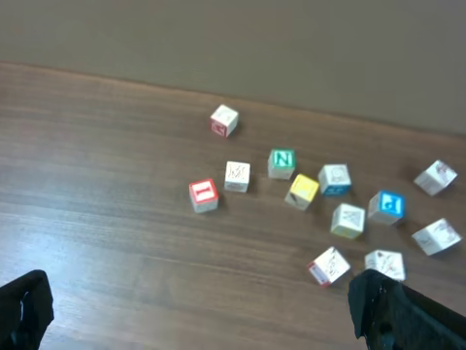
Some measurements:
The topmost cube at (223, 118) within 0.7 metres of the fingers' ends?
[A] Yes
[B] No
[A] Yes
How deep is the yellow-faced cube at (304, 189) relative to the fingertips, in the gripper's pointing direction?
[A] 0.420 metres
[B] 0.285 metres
[B] 0.285 metres
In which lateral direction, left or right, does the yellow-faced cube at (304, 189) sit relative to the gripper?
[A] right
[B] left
[A] right
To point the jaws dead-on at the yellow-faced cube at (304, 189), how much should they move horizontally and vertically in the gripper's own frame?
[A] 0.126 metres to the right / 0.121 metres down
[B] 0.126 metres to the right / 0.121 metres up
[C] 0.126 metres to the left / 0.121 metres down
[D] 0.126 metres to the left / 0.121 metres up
[A] 0.126 metres to the right / 0.121 metres down
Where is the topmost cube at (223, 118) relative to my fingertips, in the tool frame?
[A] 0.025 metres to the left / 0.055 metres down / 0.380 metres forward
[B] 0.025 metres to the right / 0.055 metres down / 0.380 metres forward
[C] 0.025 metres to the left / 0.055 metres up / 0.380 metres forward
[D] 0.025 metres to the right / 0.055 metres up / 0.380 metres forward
[B] 0.025 metres to the right / 0.055 metres down / 0.380 metres forward
